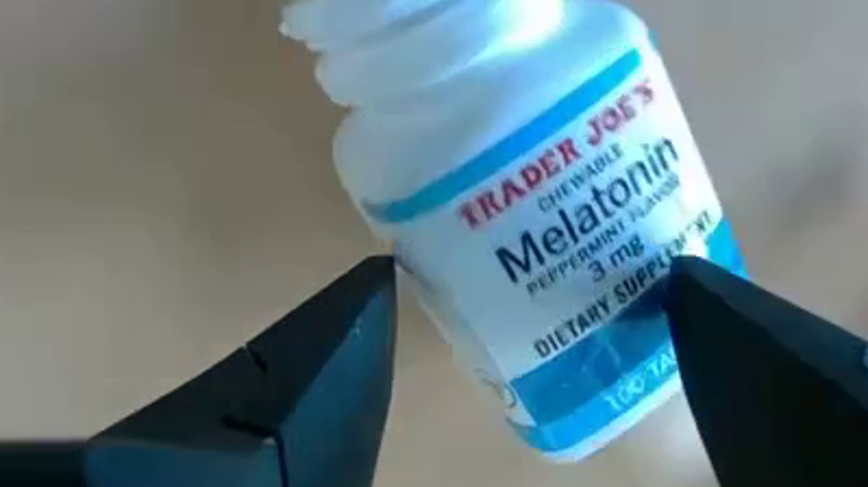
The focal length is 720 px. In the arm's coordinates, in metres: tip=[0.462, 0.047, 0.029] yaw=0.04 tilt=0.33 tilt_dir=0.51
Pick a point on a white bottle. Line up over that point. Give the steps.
White bottle: at (518, 157)
Where the gripper would land: (556, 300)
Offset right in the image ≈ -0.009 m
Offset up in the image ≈ 0.024 m
Image right, in the arm's axes = (cos(yaw), sin(yaw)) = (cos(0.04), sin(0.04)) = (0.999, 0.040)
Image up, in the arm's axes = (-sin(yaw), cos(yaw)) = (-0.040, 0.999)
Move = offset right · image right + offset up · image up = -0.009 · (0.999, 0.040) + 0.024 · (-0.040, 0.999) = (-0.010, 0.024) m
New position = tip + move = (0.462, 0.047) + (-0.010, 0.024) = (0.452, 0.071) m
Distance to move = √((-0.010)² + 0.024²) = 0.026 m
Lined up already (within 0.02 m)? 0.026 ≥ 0.02, so no
